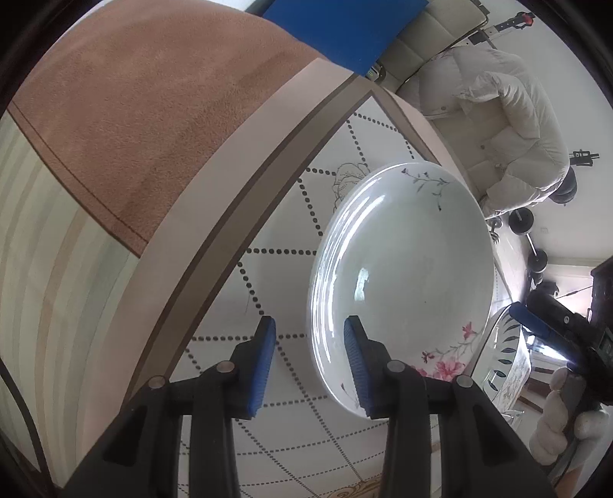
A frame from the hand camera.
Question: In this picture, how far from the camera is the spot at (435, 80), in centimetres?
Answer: 44.0 cm

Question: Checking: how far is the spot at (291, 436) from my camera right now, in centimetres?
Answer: 16.0 cm

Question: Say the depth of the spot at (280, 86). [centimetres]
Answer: 14.1 cm

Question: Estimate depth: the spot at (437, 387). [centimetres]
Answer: 6.8 cm

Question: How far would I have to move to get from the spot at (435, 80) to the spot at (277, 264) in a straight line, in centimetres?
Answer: 69.4 cm

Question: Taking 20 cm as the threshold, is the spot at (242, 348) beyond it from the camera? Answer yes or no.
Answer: no

